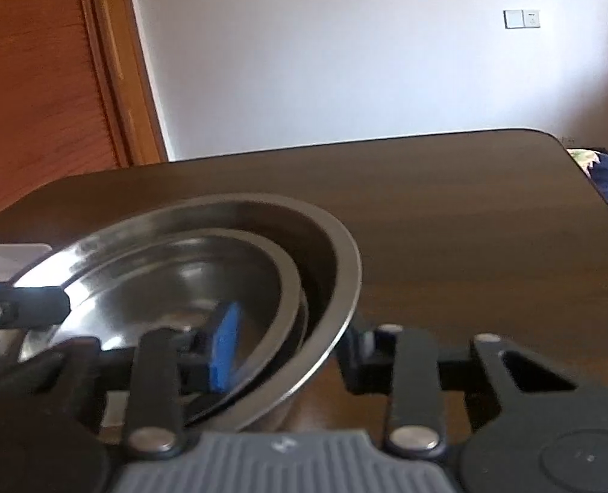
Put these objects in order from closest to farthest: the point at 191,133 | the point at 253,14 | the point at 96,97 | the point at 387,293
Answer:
the point at 387,293
the point at 96,97
the point at 253,14
the point at 191,133

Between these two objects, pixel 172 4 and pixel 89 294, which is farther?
pixel 172 4

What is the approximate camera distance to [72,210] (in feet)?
1.392

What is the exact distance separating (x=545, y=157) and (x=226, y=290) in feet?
0.925

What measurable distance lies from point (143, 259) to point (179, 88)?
225.3cm

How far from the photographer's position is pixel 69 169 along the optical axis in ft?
3.648

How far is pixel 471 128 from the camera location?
1.851m

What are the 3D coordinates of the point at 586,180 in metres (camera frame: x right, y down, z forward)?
(0.203, -0.042, 0.272)

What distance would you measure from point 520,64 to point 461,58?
0.270 m

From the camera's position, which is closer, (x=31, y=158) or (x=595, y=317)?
(x=595, y=317)

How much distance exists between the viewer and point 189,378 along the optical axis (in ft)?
0.284

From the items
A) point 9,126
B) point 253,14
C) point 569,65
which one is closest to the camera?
point 9,126

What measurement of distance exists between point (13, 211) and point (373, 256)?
0.472m

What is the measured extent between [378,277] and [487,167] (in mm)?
159

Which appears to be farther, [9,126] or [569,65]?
[569,65]

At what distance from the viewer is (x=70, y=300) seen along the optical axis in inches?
6.62

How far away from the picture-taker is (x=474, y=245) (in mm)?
237

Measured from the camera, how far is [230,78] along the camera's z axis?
81.98 inches

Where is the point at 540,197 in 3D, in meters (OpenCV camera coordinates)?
(0.158, -0.030, 0.268)

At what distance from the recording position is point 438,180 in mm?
320

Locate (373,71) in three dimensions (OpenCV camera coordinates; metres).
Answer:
(0.317, -0.770, 1.866)

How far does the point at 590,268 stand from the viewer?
19.4 centimetres

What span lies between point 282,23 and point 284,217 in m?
1.981
